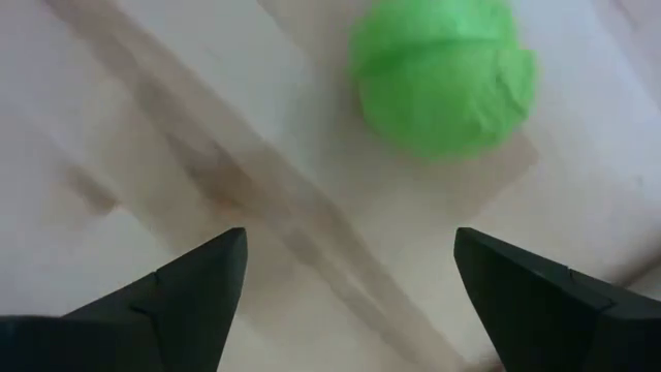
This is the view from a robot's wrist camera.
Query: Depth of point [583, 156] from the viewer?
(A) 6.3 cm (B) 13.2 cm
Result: B
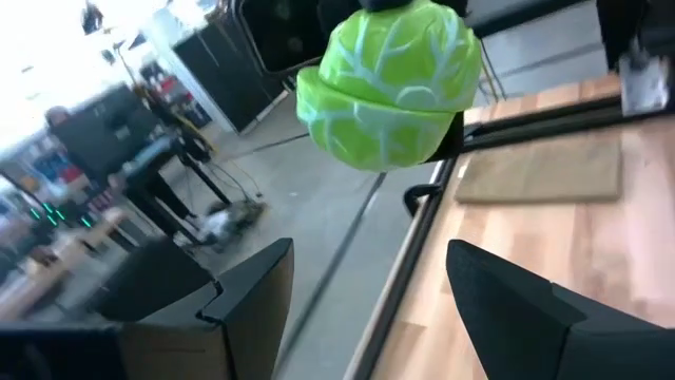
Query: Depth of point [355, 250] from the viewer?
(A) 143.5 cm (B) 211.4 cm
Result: B
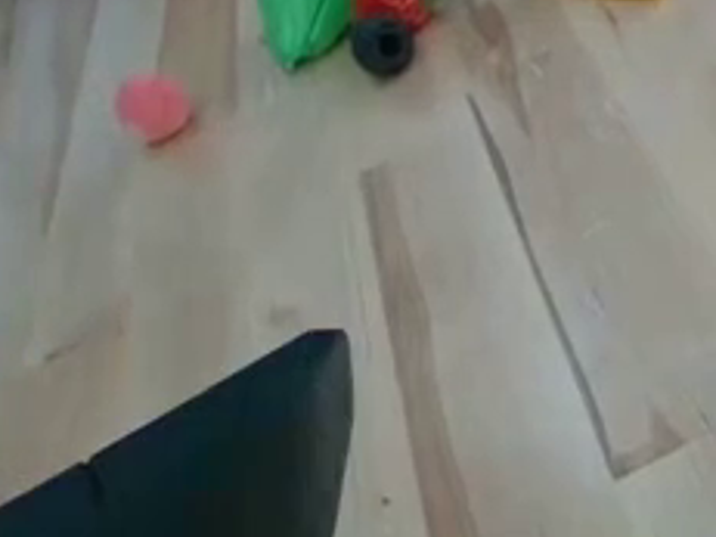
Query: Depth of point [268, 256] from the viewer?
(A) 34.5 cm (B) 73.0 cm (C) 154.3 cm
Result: A
